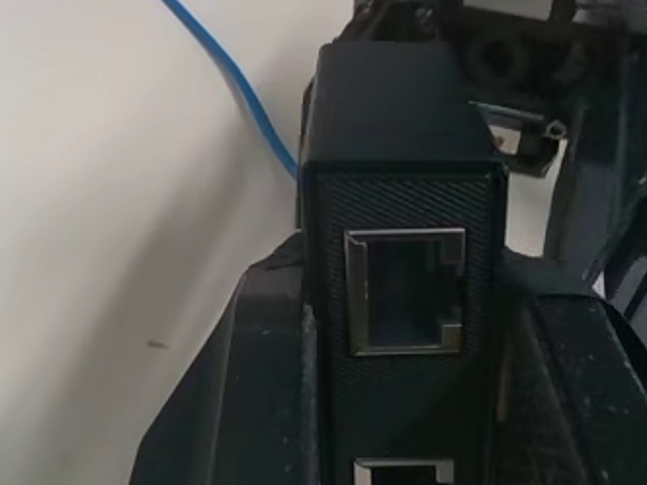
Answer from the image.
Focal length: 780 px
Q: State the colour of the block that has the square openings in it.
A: Black.
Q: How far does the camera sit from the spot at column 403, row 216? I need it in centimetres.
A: 7.9
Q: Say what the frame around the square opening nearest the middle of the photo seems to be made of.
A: It seems to be made of shiny metal.
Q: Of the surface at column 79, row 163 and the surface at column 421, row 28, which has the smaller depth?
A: surface at column 421, row 28
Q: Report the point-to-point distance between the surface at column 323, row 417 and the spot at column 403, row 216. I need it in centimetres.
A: 2.4
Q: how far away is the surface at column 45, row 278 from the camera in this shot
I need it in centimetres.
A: 27.1
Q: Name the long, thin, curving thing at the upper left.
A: A cable or wire.
